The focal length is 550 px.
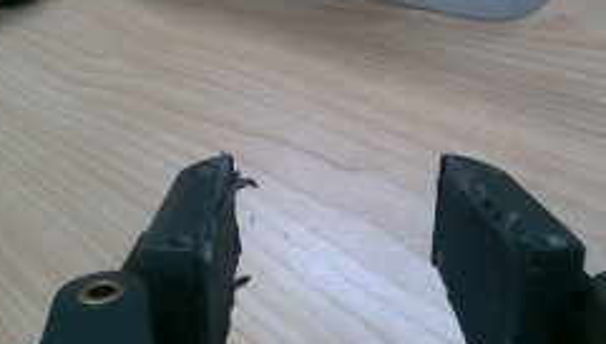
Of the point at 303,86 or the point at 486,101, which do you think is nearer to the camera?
the point at 486,101

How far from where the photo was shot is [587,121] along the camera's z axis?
0.605 feet

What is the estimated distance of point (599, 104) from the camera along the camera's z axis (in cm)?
18.7

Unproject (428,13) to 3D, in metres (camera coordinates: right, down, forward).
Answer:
(0.054, -0.068, 0.234)

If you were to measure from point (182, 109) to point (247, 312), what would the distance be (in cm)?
10.4

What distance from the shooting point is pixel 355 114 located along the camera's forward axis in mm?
214

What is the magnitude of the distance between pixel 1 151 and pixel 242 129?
0.127 m

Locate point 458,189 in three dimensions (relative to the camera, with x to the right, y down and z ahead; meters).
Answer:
(0.026, 0.003, 0.093)

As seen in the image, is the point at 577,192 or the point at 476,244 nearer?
the point at 476,244

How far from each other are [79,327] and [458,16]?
0.206 meters

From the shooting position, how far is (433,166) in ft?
0.626

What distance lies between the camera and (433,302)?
0.164 m

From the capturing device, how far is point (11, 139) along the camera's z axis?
26.5cm

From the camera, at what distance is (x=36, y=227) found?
0.227 meters

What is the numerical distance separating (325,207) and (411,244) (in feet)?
0.110

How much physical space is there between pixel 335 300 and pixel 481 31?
0.407 ft

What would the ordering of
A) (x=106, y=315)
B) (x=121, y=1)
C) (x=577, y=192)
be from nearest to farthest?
(x=106, y=315)
(x=577, y=192)
(x=121, y=1)

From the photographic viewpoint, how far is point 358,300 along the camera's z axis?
0.562 ft

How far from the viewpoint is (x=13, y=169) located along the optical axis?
252 millimetres

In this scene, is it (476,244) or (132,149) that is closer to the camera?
(476,244)

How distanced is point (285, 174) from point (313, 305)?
0.053 m

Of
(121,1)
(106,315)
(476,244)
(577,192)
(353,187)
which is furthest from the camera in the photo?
(121,1)

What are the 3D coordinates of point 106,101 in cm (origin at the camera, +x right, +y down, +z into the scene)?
(-9.4, -3.4, 26.0)
